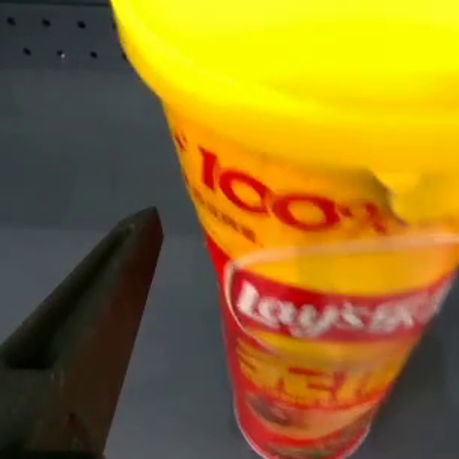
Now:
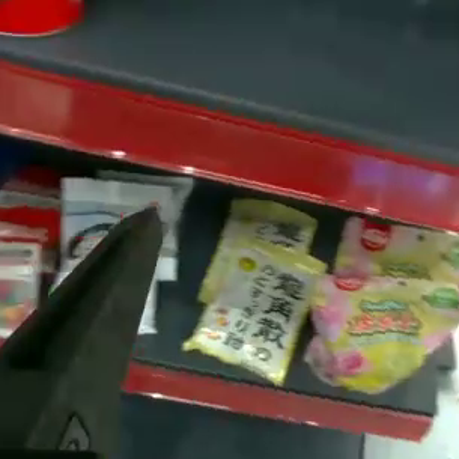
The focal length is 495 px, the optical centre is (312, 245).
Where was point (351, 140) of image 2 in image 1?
out of view
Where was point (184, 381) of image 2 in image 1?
out of view
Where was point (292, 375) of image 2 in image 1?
out of view
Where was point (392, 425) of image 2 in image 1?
out of view
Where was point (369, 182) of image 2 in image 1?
out of view
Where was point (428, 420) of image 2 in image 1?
out of view
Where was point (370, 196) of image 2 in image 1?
out of view
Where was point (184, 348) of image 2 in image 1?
out of view
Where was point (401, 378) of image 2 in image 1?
out of view
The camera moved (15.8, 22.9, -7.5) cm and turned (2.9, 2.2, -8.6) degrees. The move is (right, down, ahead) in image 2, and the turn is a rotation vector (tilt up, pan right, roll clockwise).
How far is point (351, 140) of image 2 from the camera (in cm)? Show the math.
Same point in image 1: out of view, so can't triangulate
Depth by eye ≈ 28.2 cm
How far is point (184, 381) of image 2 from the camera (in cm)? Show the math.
Same point in image 1: out of view, so can't triangulate
Depth by eye ≈ 61.4 cm
